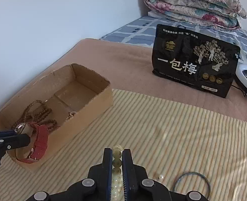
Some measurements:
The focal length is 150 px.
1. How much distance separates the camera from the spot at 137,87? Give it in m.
Its depth is about 0.411 m.
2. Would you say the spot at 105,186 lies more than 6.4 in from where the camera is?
No.
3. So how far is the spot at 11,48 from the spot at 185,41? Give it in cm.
The distance is about 52.9 cm.
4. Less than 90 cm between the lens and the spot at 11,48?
Yes.
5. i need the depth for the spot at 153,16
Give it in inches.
Somewhere near 40.7 in.
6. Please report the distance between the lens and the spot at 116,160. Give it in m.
About 0.114 m from the camera.
